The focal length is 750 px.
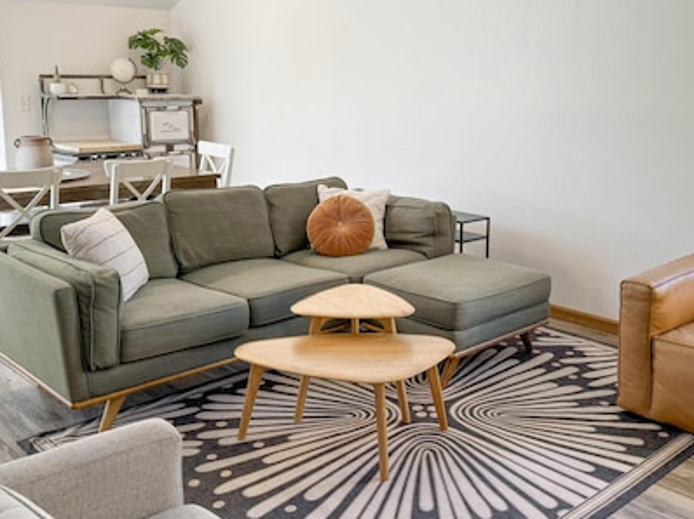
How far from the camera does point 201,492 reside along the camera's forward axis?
265 centimetres

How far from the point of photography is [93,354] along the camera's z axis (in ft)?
9.60

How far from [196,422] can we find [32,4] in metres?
4.79

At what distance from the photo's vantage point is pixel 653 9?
370cm

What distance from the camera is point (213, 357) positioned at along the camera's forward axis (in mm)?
3326

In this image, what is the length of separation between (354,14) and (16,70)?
3118mm

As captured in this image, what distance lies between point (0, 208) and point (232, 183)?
2.57 meters

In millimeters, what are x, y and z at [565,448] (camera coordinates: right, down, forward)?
(848, 730, 2922)

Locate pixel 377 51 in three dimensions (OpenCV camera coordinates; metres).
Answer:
(0.21, -1.45, 5.15)

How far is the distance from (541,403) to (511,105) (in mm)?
1908

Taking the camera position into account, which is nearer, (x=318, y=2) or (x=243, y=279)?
(x=243, y=279)

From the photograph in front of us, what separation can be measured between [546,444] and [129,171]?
9.52ft

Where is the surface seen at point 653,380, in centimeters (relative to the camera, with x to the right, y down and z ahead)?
(125, 49, 304)

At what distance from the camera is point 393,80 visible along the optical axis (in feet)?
16.7

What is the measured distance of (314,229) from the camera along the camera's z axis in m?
4.16

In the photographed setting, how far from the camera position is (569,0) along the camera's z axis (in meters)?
4.03

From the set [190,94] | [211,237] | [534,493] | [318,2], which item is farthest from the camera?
[190,94]

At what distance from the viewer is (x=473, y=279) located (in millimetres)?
3600

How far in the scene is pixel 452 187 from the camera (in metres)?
4.86

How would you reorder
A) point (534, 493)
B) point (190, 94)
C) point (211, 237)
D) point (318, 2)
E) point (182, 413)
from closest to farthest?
1. point (534, 493)
2. point (182, 413)
3. point (211, 237)
4. point (318, 2)
5. point (190, 94)

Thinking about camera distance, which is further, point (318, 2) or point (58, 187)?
point (318, 2)

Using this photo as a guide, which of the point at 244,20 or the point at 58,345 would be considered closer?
the point at 58,345

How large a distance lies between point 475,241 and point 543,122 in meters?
0.87
